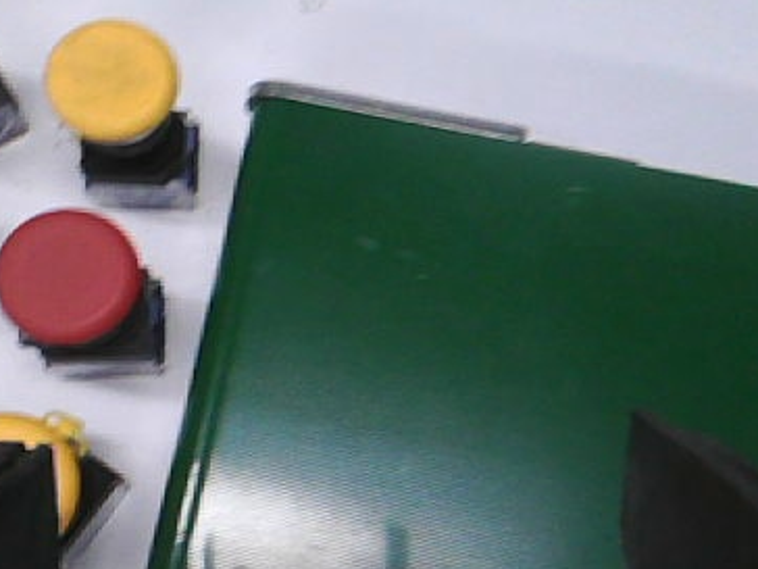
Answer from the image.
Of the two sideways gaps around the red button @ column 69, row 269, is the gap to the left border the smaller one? Yes.
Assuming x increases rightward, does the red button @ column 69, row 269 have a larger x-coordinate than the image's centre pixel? No.
